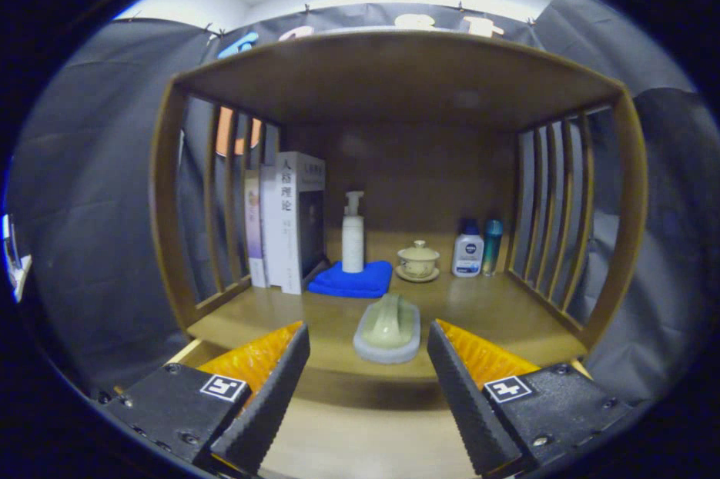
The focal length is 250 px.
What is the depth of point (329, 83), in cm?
28.7
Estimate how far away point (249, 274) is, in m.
0.41
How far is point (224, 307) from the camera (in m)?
0.32
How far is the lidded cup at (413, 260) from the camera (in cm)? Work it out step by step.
Actual size ~ 7.6 cm
Endpoints: (398, 260), (438, 261)
Apparent size = sqrt((438 - 398)**2 + (261 - 260)**2) = 40 px
Depth = focal length * actual size / apparent size = 250 * 7.6 / 40 = 47.5 cm
